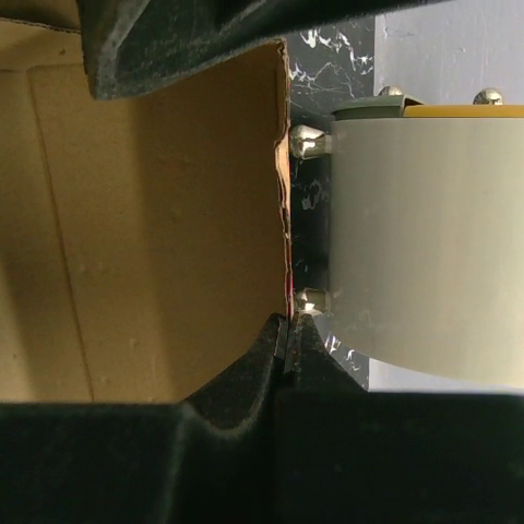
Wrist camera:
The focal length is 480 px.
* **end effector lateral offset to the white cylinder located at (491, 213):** Right by 4.4 in
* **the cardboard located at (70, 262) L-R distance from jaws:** Left by 3.4 in
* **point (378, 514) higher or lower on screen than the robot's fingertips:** Lower
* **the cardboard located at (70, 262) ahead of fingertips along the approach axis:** 1.5 in
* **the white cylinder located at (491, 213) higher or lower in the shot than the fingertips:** Higher
